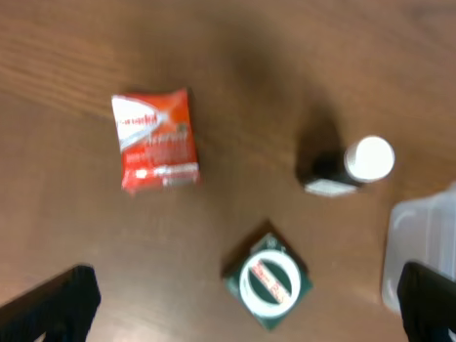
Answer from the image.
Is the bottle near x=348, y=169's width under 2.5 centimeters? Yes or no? No.
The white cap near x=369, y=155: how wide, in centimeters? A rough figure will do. 4 centimeters.
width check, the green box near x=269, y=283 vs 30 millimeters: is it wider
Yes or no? Yes.
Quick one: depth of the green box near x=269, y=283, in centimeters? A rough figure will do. 29 centimeters.
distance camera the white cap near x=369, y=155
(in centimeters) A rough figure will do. 24 centimeters.
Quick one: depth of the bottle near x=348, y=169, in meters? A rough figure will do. 0.25 meters.
